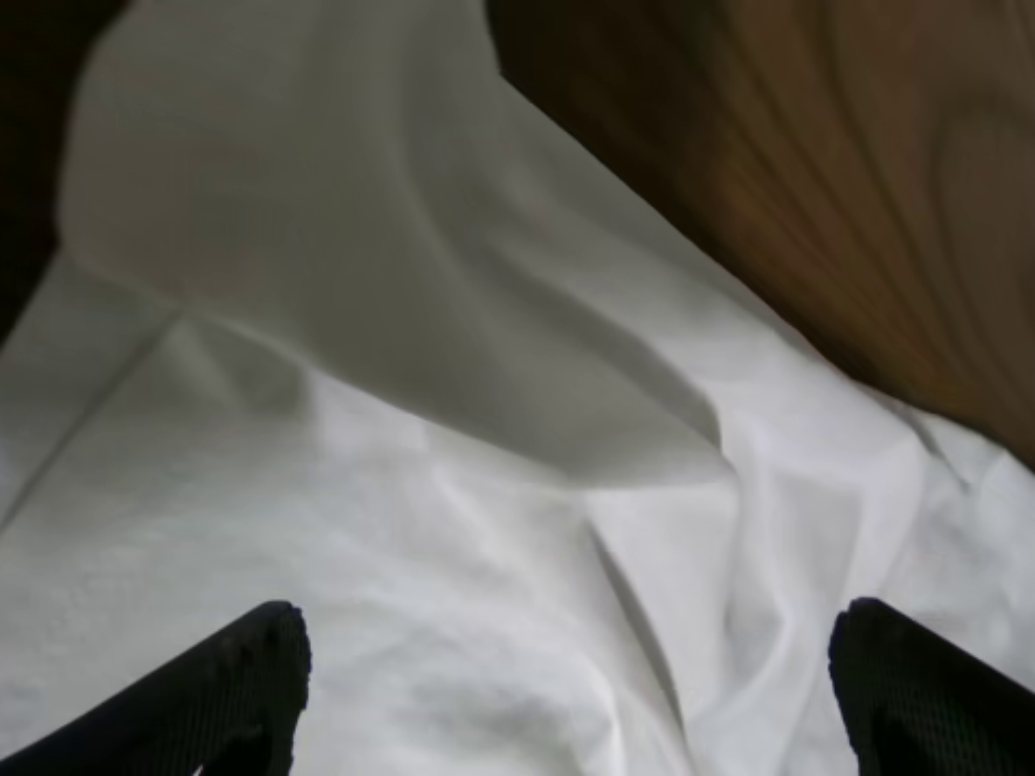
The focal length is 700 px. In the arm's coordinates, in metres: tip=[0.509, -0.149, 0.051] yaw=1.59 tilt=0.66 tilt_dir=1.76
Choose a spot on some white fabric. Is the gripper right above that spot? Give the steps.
White fabric: at (434, 412)
Where the gripper would land: (391, 480)
Offset right in the image ~ 0.010 m
Offset up in the image ~ 0.012 m
Image right, in the arm's axes = (cos(yaw), sin(yaw)) = (cos(1.59), sin(1.59)) = (-0.019, 1.000)
Image up, in the arm's axes = (-sin(yaw), cos(yaw)) = (-1.000, -0.019)
Move = offset right * image right + offset up * image up = 0.010 * (-0.019, 1.000) + 0.012 * (-1.000, -0.019) = (-0.012, 0.010) m
Target = tip + move = (0.509, -0.149) + (-0.012, 0.010) = (0.497, -0.139) m
Distance to move = sqrt((-0.012)**2 + 0.010**2) = 0.016 m
Lined up (within 0.02 m)? 0.016 < 0.02, so yes
